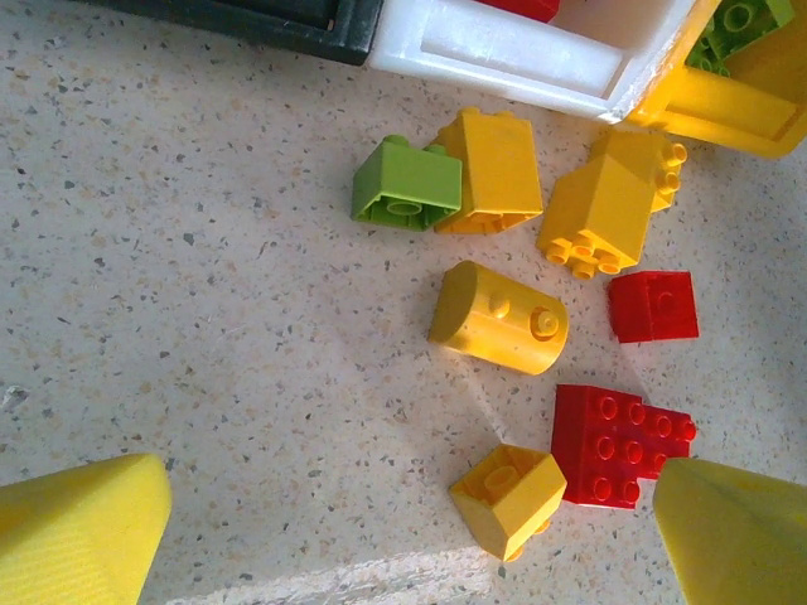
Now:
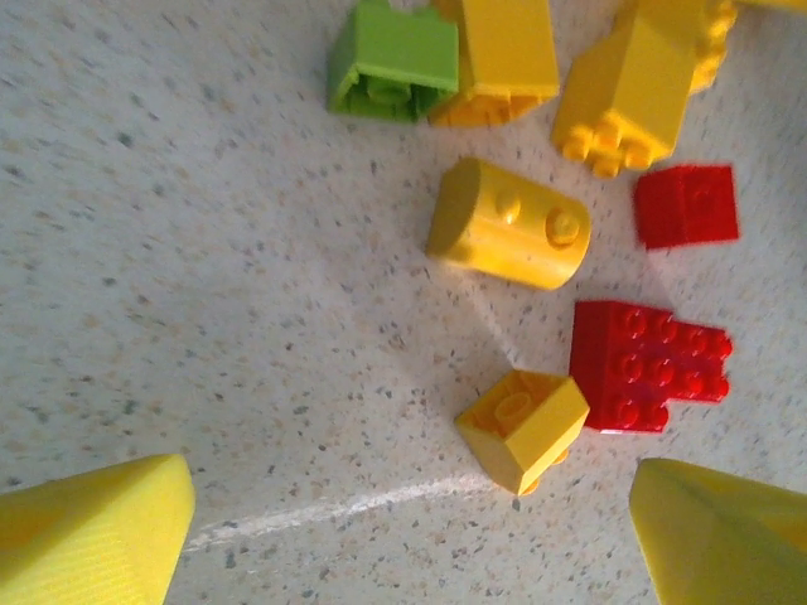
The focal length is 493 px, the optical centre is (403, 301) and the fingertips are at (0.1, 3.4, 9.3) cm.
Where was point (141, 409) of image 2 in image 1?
[178, 465]
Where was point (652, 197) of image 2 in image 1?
[623, 296]
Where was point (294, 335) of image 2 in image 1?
[313, 407]
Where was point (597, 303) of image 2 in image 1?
[575, 387]
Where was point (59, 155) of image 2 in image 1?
[135, 249]
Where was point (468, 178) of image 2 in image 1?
[466, 278]
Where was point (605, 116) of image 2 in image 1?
[581, 232]
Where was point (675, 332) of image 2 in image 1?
[644, 415]
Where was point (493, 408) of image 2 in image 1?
[483, 478]
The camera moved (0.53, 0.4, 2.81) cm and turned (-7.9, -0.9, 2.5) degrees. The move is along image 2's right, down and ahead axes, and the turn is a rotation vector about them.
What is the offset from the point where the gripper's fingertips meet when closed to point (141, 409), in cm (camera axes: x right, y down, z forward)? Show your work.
In image 1: (178, 465)
Lens distortion: small
Corrected for the turn = (178, 465) rotated by (7.9, 0.9, -2.5) degrees = (201, 400)
Disparity in x = 201 - 141 = 60 px
Pixels from centre = 201 - 403 = -202 px
Depth = (focal length * move right - pixels from centre * move ahead) / disparity = (493 * 0.53 - (-202) * 2.81) / 60 = (261.29 - (-567.62)) / 60 = 828.91 / 60 = 13.8 cm
Right of the camera = (x - centre x) * depth / focal length = (141 - 403) * 13.8 / 493 = -7.3 cm
Down from the camera = (y - centre y) * depth / focal length = (409 - 301) * 13.8 / 493 = 3.0 cm
Offset = (right, down, depth) - fingertips = (-7.3, 3.0, 13.8) - (0.1, 3.4, 9.3) = (-7.4, -0.4, 4.5) cm
Between the fingers? no
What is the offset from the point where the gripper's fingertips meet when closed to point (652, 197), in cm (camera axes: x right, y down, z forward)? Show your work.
In image 1: (623, 296)
Lens distortion: small, but the point shifts too little to triangulate reliably
Estimated depth ~ 19.7 cm
Right of the camera ~ 10.1 cm
Down from the camera ~ -4.2 cm
Offset = (right, down, depth) - fingertips = (10.1, -4.2, 19.7) - (0.1, 3.4, 9.3) = (10.0, -7.6, 10.4) cm
Between the fingers? no
